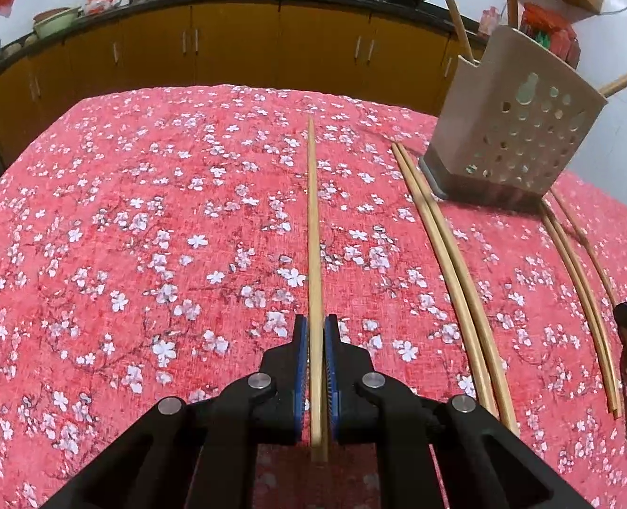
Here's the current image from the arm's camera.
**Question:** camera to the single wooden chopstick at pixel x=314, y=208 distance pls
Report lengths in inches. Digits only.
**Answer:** 6.9

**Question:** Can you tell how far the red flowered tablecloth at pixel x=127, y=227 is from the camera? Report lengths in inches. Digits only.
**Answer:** 5.9

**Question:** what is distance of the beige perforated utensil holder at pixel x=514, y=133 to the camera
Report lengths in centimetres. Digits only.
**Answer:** 15.9

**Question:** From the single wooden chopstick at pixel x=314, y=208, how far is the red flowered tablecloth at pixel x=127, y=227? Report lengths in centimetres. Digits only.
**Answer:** 11.7

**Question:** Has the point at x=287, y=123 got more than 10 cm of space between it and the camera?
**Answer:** Yes

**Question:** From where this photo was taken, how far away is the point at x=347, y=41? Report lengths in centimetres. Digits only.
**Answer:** 98.0

